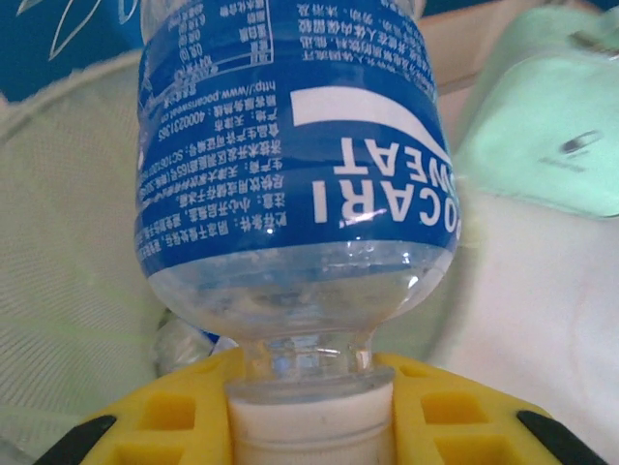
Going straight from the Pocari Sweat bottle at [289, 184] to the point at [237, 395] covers 0.038 metres.
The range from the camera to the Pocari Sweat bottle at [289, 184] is 0.060 metres.
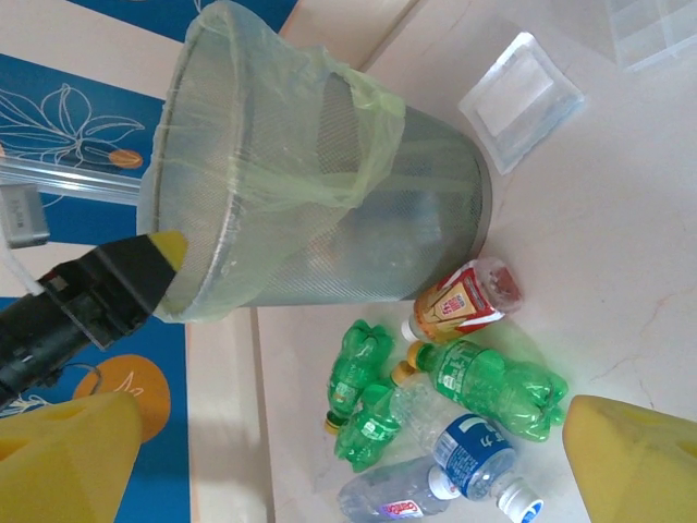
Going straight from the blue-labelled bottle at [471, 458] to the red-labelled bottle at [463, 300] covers 0.138 metres.
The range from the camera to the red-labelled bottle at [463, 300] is 0.388 metres.
